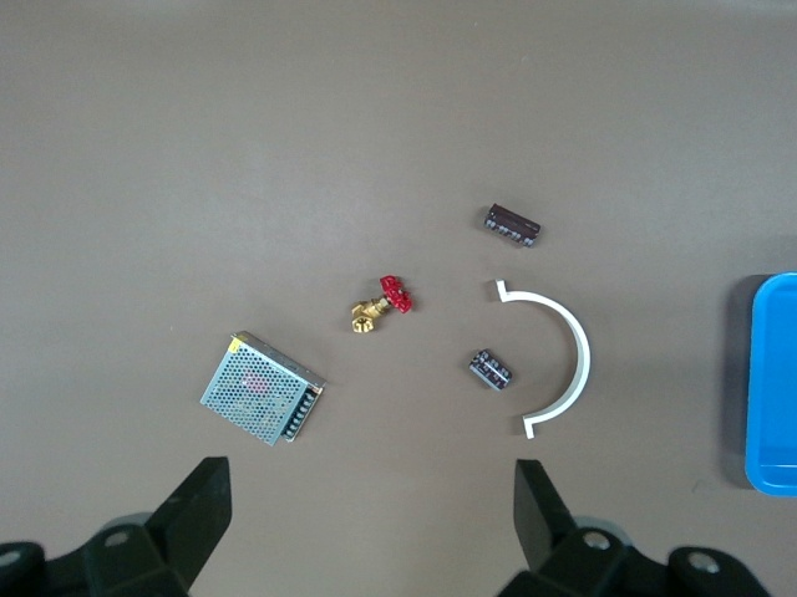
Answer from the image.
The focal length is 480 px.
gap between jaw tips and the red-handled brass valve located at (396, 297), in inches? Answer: 16.1 in
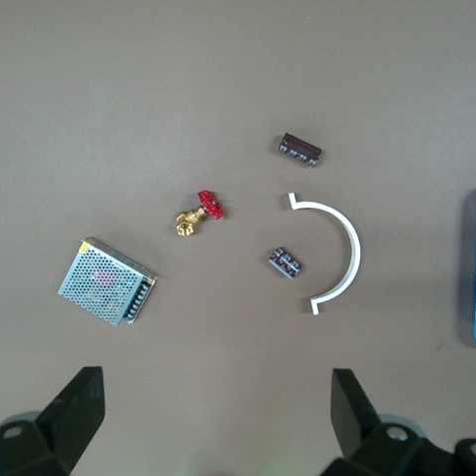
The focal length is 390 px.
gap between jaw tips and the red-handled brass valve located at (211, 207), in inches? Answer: 17.2 in
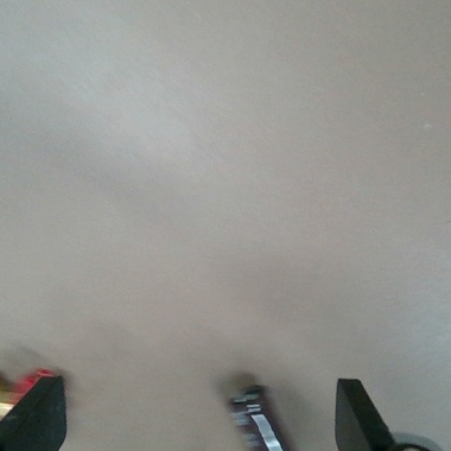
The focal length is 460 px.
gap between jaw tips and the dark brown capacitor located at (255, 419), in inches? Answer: 6.5 in
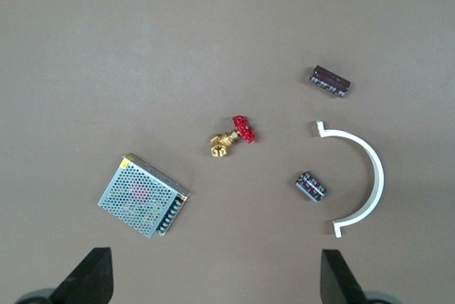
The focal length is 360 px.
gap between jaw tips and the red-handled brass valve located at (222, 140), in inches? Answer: 16.9 in
